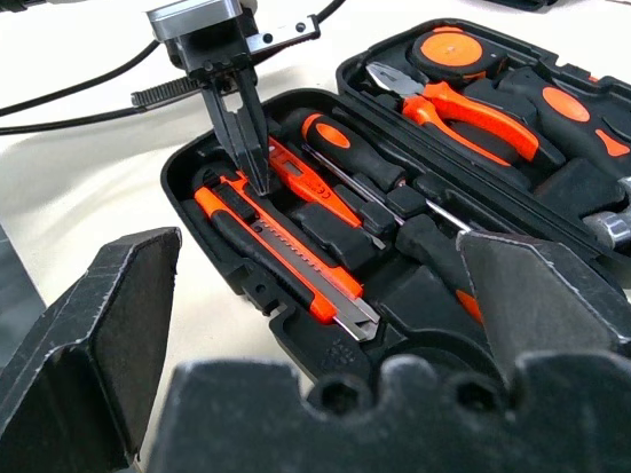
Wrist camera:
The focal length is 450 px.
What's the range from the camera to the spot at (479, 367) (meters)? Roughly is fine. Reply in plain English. The distance from the camera to the spot at (479, 367) is 0.19 m.
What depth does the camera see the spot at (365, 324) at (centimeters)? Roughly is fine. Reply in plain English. The spot at (365, 324) appears at a camera distance of 22 cm.
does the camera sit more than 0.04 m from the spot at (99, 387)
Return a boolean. true
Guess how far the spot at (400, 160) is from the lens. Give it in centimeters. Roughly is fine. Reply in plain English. From the viewpoint of this photo, the spot at (400, 160) is 28 cm away.
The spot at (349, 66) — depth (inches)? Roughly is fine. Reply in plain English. The spot at (349, 66) lies at roughly 13 in from the camera.
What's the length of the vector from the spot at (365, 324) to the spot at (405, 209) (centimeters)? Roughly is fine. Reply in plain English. distance from the spot at (365, 324) to the spot at (405, 209) is roughly 7 cm
